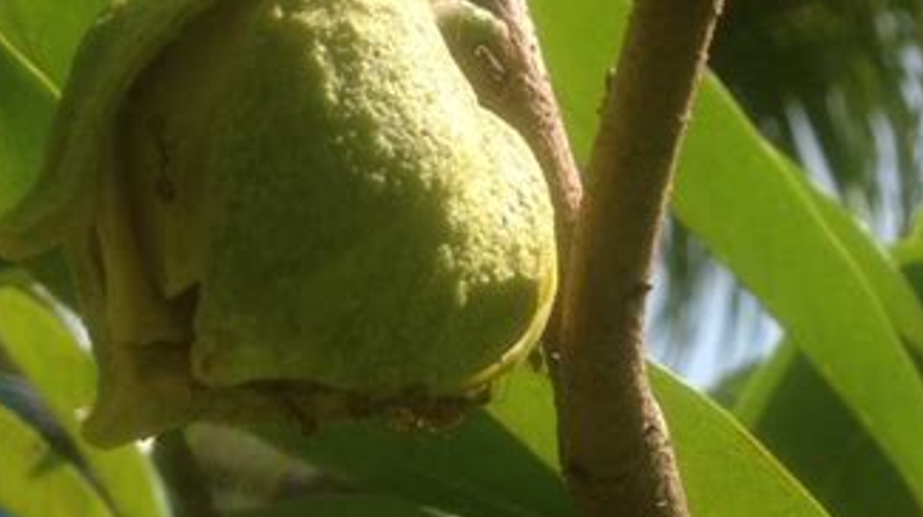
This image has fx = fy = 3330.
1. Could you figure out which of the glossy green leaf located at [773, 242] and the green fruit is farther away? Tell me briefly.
The glossy green leaf is more distant.
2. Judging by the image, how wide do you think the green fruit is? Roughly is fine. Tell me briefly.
Just about 40 mm.
